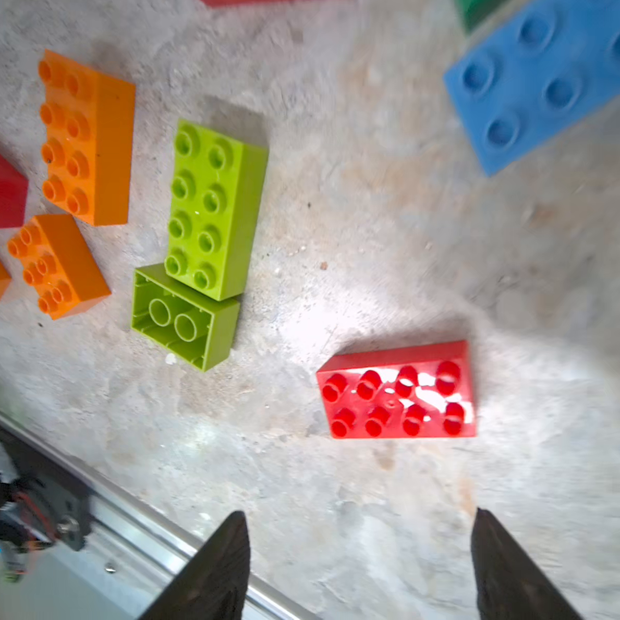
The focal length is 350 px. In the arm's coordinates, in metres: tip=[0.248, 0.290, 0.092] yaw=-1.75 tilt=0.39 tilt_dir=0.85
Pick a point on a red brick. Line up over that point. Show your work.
Red brick: at (399, 393)
Spot straight below the gripper: (405, 413)
Offset right in the picture ≈ -0.003 m
Offset up in the picture ≈ 0.008 m
Picture right, in the arm's axes = (cos(yaw), sin(yaw)) = (cos(-1.75), sin(-1.75)) = (-0.178, -0.984)
Picture up, in the arm's axes = (-sin(yaw), cos(yaw)) = (0.984, -0.178)
Move = offset right * picture right + offset up * picture up = -0.003 * (-0.178, -0.984) + 0.008 * (0.984, -0.178) = (0.008, 0.002) m
Goal = tip + move = (0.248, 0.290) + (0.008, 0.002) = (0.256, 0.292) m
Distance to move = sqrt(0.008^2 + 0.002^2) = 0.008 m
Lined up before moving (within 0.02 m)? 0.008 < 0.02, so yes
